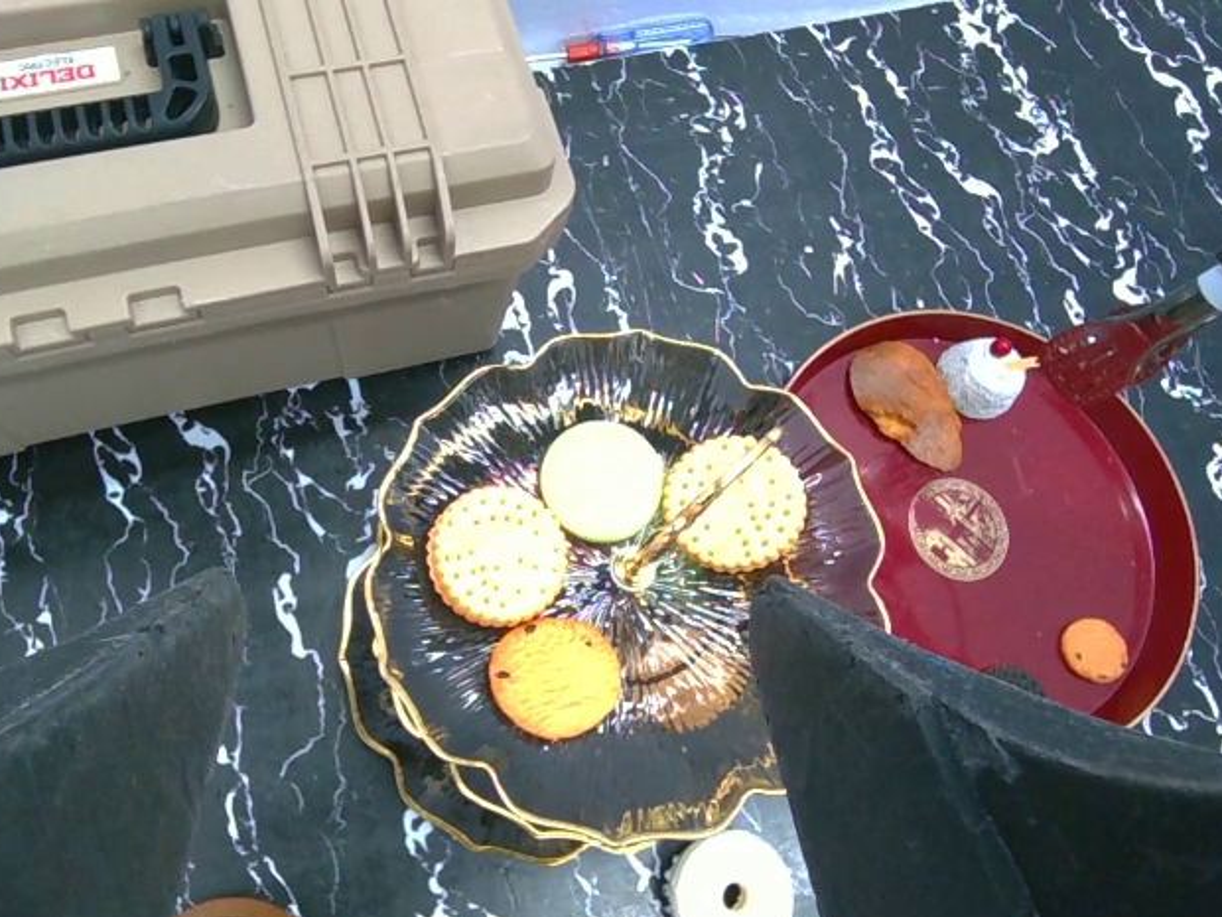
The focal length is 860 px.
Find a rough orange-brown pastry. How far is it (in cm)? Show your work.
Position in the image: (909, 405)
Endpoints: (863, 347), (960, 461)
Size in the image = √((960 − 863)² + (461 − 347)²) = 150 px
Physical size ≈ 10.1 cm
Distance from the camera = focal length × physical size ÷ size in the image = 860 × 10.1 ÷ 150 = 57.9 cm
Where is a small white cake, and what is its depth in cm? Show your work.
Position in the image: (982, 375)
Endpoints: (943, 353), (1018, 398)
Size in the image = √((1018 − 943)² + (398 − 353)²) = 87 px
Physical size ≈ 5.6 cm
Distance from the camera = focal length × physical size ÷ size in the image = 860 × 5.6 ÷ 87 = 55.4 cm
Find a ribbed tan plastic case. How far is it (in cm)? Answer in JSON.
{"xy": [81, 257], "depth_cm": 35.1}
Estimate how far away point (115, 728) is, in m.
0.101
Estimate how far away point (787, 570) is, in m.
0.298
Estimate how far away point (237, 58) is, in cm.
38.5
